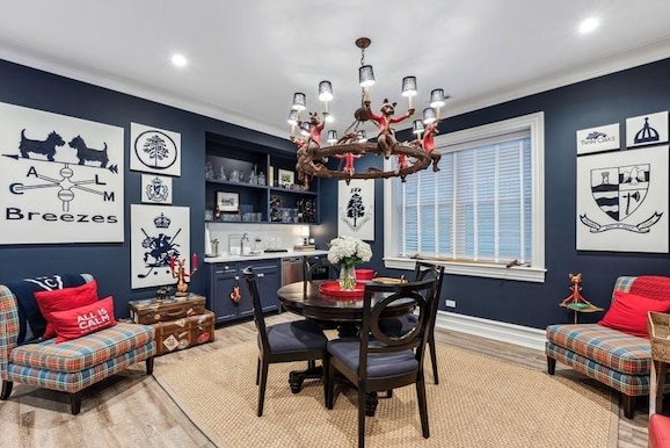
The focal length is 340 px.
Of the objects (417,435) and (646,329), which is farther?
(646,329)

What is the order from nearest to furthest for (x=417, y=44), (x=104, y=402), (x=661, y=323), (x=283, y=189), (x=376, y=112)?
(x=661, y=323) < (x=104, y=402) < (x=417, y=44) < (x=376, y=112) < (x=283, y=189)

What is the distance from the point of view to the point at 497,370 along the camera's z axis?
3030 millimetres

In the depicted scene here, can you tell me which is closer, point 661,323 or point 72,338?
point 661,323

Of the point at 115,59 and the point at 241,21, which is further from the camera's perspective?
the point at 115,59

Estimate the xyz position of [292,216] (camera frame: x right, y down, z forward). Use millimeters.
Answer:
(-755, -128, 5975)

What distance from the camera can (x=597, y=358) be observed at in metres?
2.43

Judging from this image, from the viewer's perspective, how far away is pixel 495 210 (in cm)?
419

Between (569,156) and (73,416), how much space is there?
15.9ft

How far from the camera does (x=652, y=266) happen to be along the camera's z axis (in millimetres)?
3065

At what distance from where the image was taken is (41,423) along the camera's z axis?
219 centimetres

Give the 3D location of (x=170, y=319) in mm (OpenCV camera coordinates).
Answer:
(-1740, 1016, 3532)

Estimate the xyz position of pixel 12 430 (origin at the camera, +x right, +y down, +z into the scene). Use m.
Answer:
(-2.07, 1.32, 2.11)

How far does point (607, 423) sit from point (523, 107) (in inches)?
124

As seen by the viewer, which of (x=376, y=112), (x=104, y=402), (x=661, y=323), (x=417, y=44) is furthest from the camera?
(x=376, y=112)

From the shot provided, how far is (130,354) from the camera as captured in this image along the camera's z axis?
2.67 m

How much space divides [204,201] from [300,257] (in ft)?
5.51

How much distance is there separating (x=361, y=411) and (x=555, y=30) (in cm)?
320

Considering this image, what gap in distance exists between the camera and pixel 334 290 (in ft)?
9.26

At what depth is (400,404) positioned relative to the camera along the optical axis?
2.43 meters

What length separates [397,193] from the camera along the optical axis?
5135 millimetres

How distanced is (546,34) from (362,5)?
5.21ft

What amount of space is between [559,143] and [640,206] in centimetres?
95
